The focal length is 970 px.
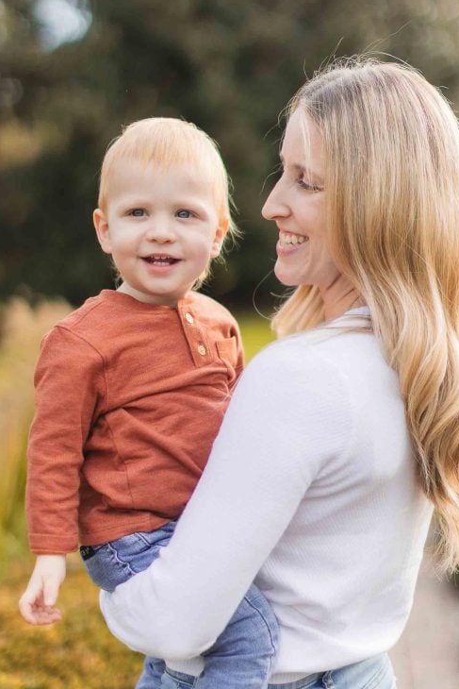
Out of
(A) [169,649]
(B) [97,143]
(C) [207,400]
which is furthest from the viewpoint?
(B) [97,143]

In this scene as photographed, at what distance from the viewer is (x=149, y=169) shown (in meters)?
1.69

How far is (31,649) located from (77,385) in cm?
237

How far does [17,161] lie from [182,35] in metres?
3.37

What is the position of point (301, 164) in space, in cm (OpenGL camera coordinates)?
(12, 29, -157)

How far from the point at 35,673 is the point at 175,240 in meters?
2.27

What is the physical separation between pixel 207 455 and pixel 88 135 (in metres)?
13.6

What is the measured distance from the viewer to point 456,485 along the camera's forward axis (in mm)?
1590

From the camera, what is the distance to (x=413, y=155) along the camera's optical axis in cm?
152

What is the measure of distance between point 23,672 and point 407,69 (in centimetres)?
265

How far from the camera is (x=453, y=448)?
153 cm

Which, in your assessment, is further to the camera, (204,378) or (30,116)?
(30,116)

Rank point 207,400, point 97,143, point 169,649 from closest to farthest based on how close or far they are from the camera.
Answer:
point 169,649 < point 207,400 < point 97,143

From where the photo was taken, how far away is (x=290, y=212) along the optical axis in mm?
1598

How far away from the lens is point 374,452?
1.40 m

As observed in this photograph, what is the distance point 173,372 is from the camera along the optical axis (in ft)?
5.46

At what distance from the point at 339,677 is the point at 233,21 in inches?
583

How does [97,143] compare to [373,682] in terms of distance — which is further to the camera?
[97,143]

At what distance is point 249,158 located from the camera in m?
14.5

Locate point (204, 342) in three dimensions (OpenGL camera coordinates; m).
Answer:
(-0.04, 0.00, -1.75)

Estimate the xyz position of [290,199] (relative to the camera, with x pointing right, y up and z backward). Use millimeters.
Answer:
(101, 239, -1590)

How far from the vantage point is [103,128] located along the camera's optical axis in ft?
47.2

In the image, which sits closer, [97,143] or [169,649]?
[169,649]
